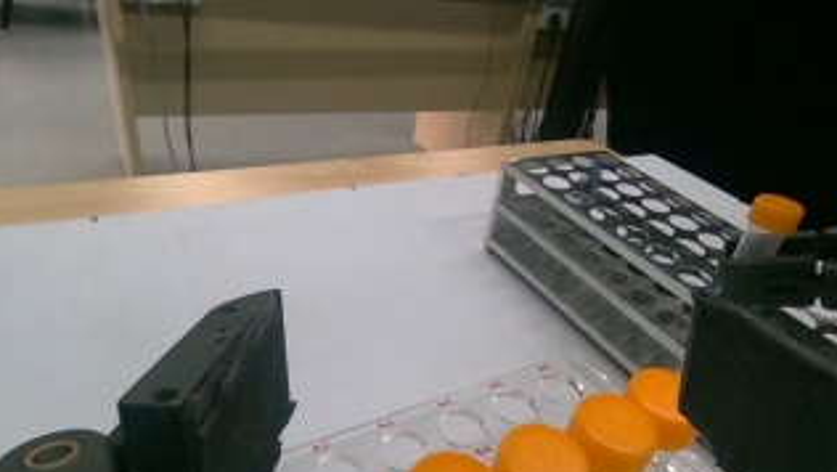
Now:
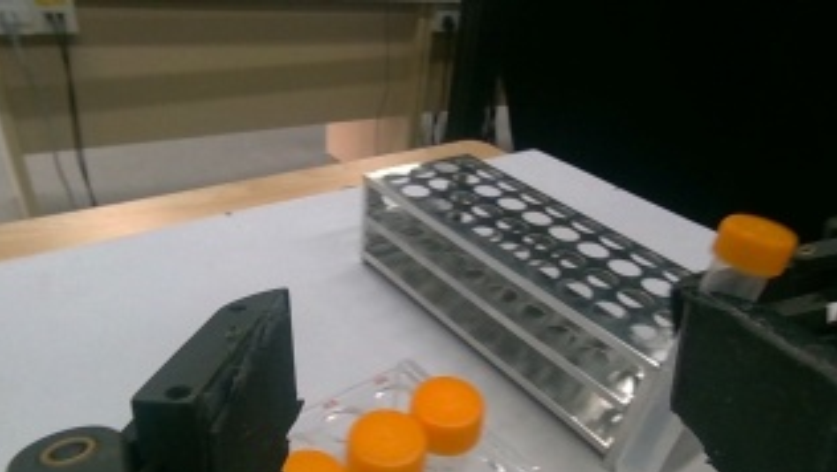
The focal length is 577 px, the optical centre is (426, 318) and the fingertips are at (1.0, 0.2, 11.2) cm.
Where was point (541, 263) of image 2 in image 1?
[690, 268]
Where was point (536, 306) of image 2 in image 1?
[675, 311]
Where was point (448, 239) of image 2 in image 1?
[590, 234]
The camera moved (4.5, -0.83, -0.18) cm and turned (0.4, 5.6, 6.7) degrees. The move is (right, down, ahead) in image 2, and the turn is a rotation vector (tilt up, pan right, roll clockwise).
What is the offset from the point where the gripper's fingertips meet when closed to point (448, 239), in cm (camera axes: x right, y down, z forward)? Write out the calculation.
Same point in image 1: (590, 234)
Lens distortion: small
Without the rotation = (590, 234) rotated by (-0.4, -5.6, -6.7) degrees = (520, 225)
Shift in x = 520 - 448 = 72 px
Pixels from centre = 520 - 426 = 94 px
Depth = (focal length * move right - pixels from centre * move ahead) / shift = (577 * 4.5 - 94 * (-0.18)) / 72 = (2596.5 - (-16.92)) / 72 = 2613.42 / 72 = 36.3 cm
Right of the camera = (x - centre x) * depth / focal length = (448 - 426) * 36.3 / 577 = 1.4 cm
Down from the camera = (y - centre y) * depth / focal length = (239 - 318) * 36.3 / 577 = -5.0 cm
Offset = (right, down, depth) - fingertips = (1.4, -5.0, 36.3) - (1.0, 0.2, 11.2) = (0.4, -5.2, 25.1) cm
Between the fingers? no
